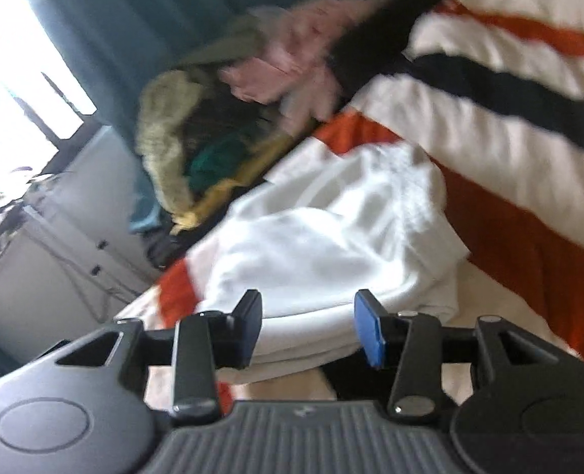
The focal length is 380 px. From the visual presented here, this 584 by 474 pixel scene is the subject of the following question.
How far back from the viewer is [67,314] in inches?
68.39

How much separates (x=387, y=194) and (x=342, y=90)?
866mm

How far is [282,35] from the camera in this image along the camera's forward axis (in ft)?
4.042

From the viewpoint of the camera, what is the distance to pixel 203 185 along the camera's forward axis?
128.5 cm

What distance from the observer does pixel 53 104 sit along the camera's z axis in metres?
1.500

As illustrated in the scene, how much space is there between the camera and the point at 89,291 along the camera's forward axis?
1669 mm

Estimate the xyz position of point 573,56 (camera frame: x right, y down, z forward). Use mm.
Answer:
(423, -266, 401)

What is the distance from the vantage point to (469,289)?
1.121 ft

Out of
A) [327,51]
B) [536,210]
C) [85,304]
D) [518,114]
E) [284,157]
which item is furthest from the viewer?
[85,304]

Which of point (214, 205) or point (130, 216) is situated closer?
point (214, 205)

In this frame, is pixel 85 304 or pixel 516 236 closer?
pixel 516 236

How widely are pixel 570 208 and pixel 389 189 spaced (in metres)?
0.196

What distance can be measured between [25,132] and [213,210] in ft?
3.869

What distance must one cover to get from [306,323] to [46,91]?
180.9 centimetres

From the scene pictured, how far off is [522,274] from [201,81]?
1321 mm

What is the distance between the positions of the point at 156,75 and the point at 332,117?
828 millimetres

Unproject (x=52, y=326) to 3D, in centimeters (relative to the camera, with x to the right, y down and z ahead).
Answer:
(-131.6, 51.2, 173.0)

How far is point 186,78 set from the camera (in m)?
1.335

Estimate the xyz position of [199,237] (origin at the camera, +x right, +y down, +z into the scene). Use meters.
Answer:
(-0.313, 0.004, 1.251)

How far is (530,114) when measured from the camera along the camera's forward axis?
1.308 feet

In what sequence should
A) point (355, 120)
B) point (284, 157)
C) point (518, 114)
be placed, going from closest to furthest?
point (518, 114) < point (355, 120) < point (284, 157)

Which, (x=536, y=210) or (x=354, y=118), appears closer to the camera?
(x=536, y=210)

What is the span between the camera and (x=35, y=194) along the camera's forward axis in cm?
143.3
